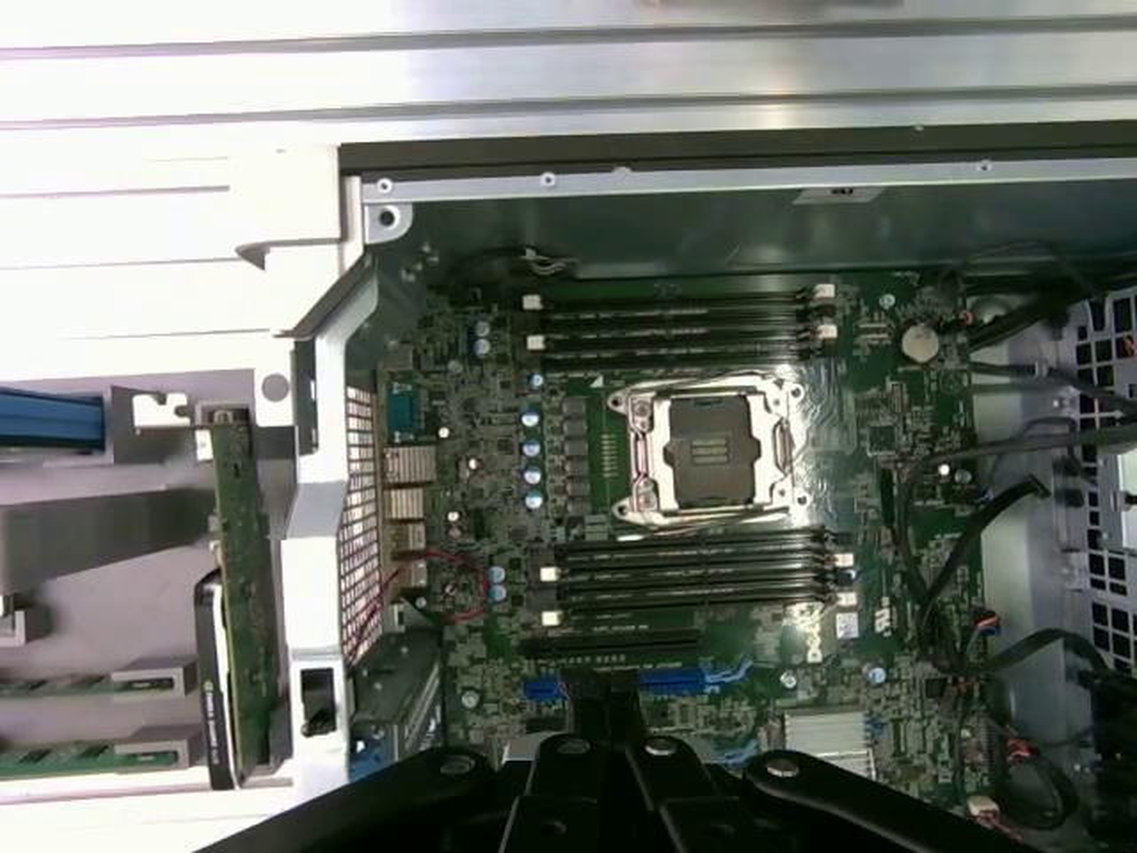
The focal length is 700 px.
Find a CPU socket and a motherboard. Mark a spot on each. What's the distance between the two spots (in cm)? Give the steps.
CPU socket: at (707, 439), depth ≈ 35.7 cm
Motherboard: at (642, 471), depth ≈ 35.4 cm
Offset across the image ≈ 3.8 cm
Depth offset = 35.7 - 35.4 = 0.3 cm
Straight-line distance = √(offset across the image² + depth offset²) = √(3.8² + 0.3²) = 3.8 cm
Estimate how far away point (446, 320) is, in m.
0.358
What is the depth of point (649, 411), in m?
0.356
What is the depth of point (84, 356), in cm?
37.3
